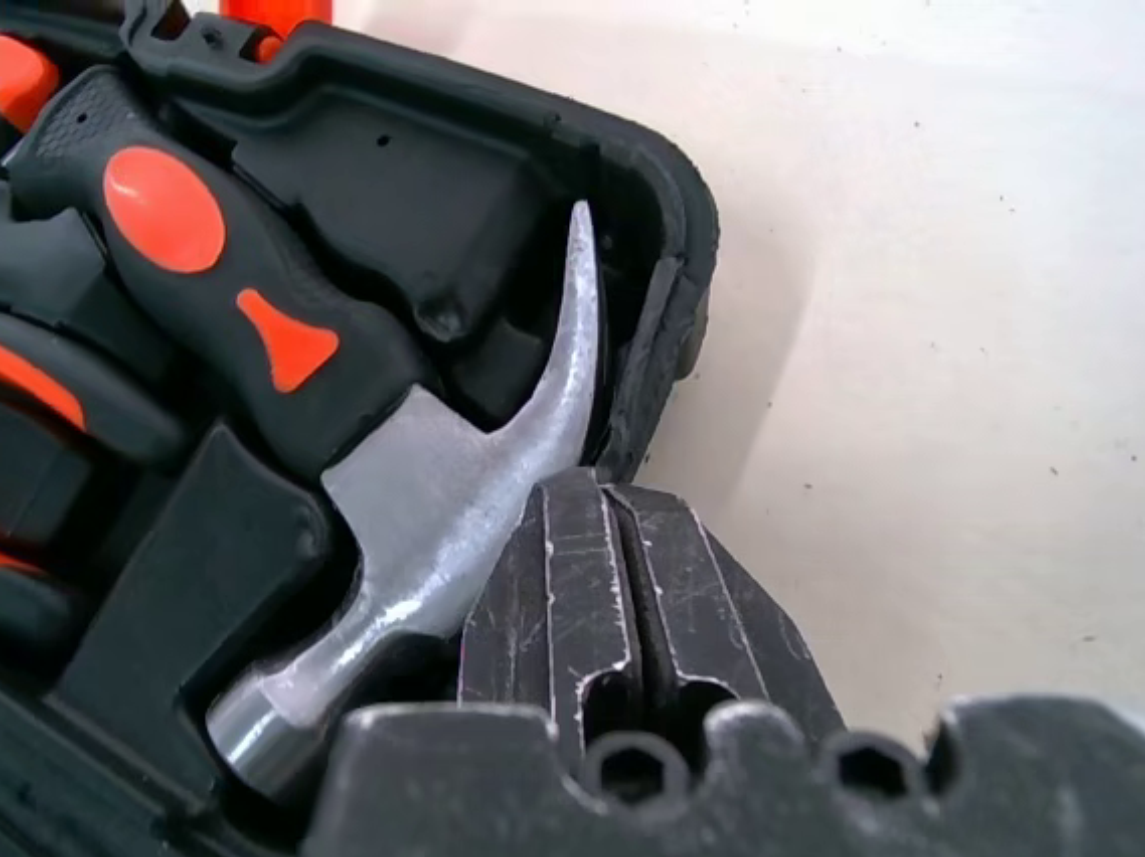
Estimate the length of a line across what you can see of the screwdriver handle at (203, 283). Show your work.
Real span ≈ 3.0 cm
Endpoints: (161, 327), (275, 211)
Span in the image = sqrt((275 - 161)^2 + (327 - 211)^2) = 163 px
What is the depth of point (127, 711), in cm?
12.5
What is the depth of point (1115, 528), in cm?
12.1
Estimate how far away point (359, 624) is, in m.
0.118
